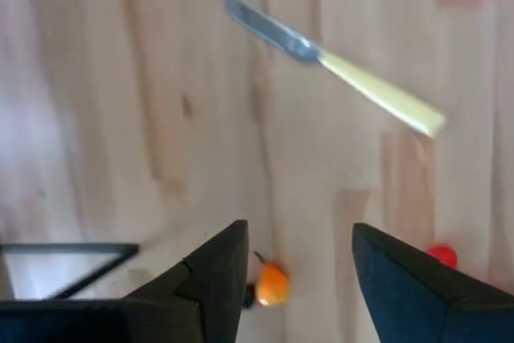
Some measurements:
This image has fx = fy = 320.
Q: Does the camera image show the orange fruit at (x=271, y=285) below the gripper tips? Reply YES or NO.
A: YES
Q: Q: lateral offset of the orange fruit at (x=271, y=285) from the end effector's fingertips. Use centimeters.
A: Left by 1.1 cm
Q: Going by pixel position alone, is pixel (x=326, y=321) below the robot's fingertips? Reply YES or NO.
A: YES
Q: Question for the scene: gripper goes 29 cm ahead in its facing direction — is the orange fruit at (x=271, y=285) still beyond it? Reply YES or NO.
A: NO
